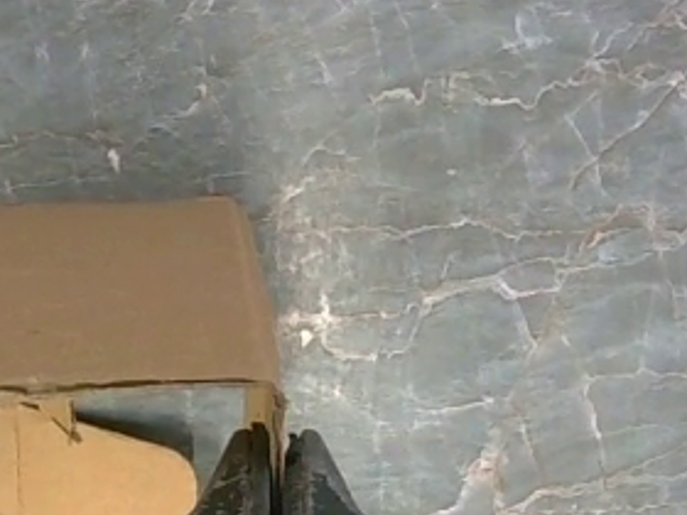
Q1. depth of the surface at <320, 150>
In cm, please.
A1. Around 29.1 centimeters

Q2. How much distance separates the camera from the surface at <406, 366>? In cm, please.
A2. Around 30.5 centimeters

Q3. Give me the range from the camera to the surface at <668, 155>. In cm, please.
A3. Around 30.6 centimeters

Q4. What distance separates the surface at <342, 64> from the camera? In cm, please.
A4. Around 28.9 centimeters

